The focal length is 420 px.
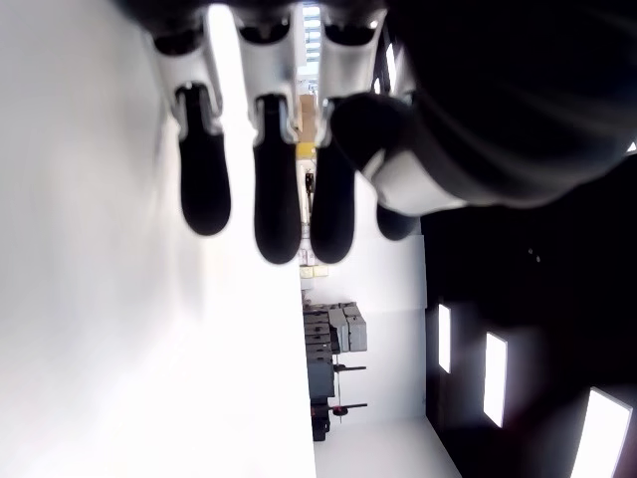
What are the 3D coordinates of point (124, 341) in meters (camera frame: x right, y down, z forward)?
(-0.035, 0.018, 0.069)

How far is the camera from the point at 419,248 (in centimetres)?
341.1

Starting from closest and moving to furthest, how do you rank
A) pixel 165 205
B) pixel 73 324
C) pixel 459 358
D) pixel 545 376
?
1. pixel 73 324
2. pixel 165 205
3. pixel 545 376
4. pixel 459 358

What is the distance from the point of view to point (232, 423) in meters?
0.153

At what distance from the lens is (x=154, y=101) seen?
0.086 m

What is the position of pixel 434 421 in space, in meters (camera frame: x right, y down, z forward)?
(1.068, 1.633, 3.375)

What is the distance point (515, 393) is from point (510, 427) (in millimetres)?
242

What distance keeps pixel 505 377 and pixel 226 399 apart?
261.4 centimetres

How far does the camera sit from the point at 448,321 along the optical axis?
10.849 ft

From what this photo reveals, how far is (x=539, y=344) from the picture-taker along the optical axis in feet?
7.072

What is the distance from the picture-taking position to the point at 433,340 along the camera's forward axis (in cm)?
343.2

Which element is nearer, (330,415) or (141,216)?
(141,216)

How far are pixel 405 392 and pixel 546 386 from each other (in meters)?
1.629

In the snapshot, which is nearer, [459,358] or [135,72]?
[135,72]

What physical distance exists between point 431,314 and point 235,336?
11.482ft

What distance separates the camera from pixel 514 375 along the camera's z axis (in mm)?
2359

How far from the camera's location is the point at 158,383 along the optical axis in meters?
0.083

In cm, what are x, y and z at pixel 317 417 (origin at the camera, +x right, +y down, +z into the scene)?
(0.5, 143.5, 316.3)

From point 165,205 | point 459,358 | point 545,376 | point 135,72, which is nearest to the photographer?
point 135,72

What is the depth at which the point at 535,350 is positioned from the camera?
2191mm

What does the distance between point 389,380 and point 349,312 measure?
81.3 centimetres

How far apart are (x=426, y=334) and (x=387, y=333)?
35.0 cm

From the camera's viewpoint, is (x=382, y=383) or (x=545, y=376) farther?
(x=382, y=383)
